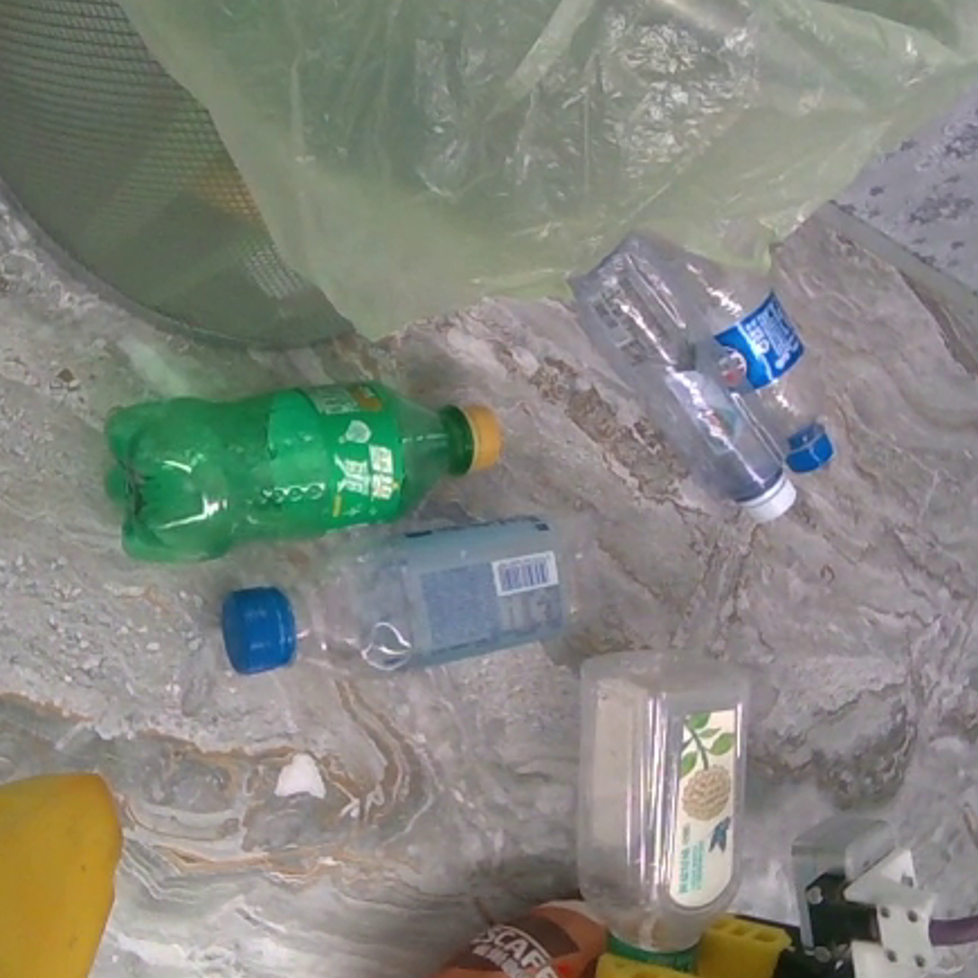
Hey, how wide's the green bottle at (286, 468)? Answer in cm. 5.9 cm
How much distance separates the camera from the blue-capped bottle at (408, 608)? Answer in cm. 34.8 cm
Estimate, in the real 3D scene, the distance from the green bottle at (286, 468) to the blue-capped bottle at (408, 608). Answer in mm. 72 mm
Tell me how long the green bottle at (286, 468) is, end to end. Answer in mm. 161 mm
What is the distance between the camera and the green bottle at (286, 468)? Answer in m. 0.327 m
